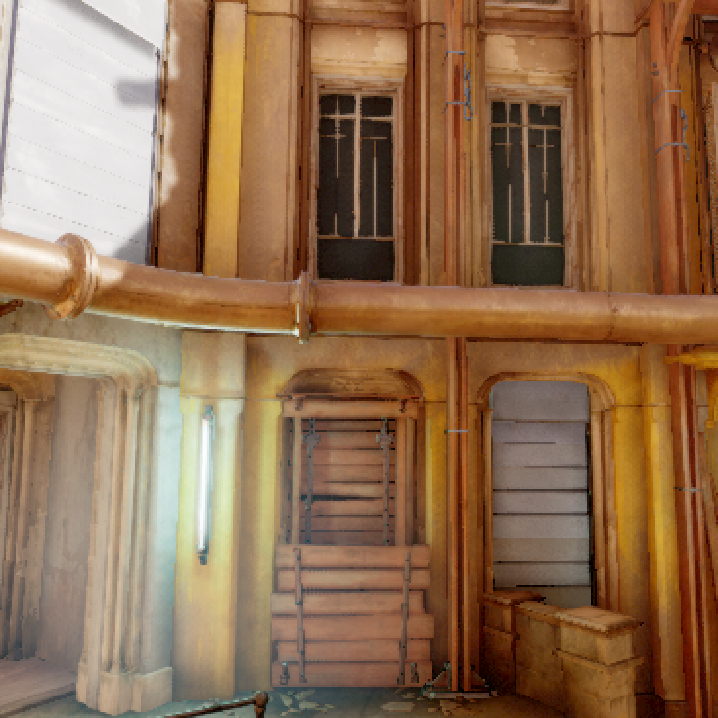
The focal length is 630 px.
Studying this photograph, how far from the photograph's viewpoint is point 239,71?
24.6 ft

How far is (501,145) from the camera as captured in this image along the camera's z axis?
8.30 meters

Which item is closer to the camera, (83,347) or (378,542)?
(83,347)

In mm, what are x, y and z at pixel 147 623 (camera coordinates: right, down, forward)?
(-2149, 2688, 6316)

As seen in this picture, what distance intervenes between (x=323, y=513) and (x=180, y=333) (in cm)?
259

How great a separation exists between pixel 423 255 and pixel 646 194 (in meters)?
2.88

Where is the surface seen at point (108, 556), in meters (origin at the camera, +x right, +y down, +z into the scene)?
(-2.56, 2.02, 6.36)

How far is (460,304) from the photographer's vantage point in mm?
6276

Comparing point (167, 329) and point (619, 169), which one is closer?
point (167, 329)

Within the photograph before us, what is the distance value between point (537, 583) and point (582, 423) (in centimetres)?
198

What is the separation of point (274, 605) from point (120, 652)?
159 cm

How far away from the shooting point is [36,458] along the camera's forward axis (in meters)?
7.88

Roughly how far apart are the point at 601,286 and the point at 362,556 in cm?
433

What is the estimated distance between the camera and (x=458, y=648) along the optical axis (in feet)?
22.6

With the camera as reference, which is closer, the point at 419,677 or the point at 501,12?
the point at 419,677

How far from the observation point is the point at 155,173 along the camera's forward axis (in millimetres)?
6745

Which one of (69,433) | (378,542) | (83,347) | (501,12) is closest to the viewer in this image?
(83,347)

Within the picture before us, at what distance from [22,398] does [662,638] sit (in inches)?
319

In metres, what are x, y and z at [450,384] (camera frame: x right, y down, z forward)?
(1.04, 0.29, 7.07)

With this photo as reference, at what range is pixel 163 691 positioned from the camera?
6.33 meters

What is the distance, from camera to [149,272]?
5700 millimetres

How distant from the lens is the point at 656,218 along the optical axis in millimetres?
7643

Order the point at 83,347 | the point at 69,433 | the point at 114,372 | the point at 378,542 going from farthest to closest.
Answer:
the point at 69,433 > the point at 378,542 > the point at 114,372 > the point at 83,347
